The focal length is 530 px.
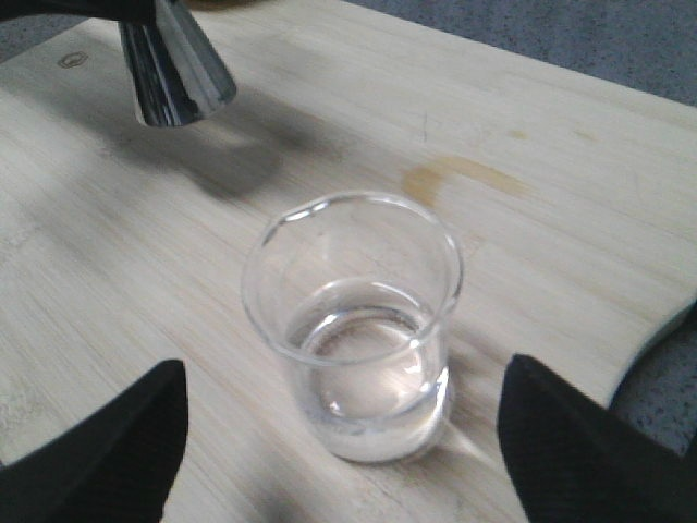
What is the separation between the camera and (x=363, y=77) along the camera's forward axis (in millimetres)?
279

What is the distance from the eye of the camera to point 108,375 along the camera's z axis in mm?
175

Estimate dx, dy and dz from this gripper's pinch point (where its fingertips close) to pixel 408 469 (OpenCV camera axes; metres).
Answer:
(0.015, 0.027, 0.028)

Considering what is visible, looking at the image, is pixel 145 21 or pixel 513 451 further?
pixel 145 21

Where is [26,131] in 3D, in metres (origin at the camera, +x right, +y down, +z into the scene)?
(-0.170, -0.062, 0.281)

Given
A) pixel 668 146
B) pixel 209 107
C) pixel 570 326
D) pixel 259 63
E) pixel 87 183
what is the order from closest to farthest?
pixel 570 326
pixel 209 107
pixel 668 146
pixel 87 183
pixel 259 63

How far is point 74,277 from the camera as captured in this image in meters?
0.21

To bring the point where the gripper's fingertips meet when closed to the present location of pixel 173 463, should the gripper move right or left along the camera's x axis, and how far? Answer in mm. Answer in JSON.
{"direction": "left", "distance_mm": 34}

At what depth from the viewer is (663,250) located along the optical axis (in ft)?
0.61

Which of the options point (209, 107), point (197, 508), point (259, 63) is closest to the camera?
point (197, 508)

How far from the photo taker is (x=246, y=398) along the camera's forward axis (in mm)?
164

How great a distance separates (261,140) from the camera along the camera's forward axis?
25.3 centimetres

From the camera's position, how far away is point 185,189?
0.772ft

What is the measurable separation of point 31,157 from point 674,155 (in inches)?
11.50

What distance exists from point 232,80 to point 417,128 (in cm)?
8.7

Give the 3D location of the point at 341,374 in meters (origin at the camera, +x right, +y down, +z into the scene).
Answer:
(-0.003, 0.038, 0.163)

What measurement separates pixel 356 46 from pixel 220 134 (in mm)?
97

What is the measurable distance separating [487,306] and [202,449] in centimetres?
9.9

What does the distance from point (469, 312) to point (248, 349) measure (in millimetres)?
74

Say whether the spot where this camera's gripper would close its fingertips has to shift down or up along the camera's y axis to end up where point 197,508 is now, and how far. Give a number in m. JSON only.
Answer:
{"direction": "down", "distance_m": 0.037}

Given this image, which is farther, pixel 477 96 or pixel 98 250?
pixel 477 96

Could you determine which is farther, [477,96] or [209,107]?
[477,96]

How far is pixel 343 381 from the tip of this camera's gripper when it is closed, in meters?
0.04

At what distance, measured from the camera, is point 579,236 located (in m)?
0.19

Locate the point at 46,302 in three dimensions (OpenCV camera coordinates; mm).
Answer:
(-114, 19, 200)

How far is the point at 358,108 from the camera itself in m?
0.26

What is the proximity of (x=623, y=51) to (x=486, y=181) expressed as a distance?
0.15 meters
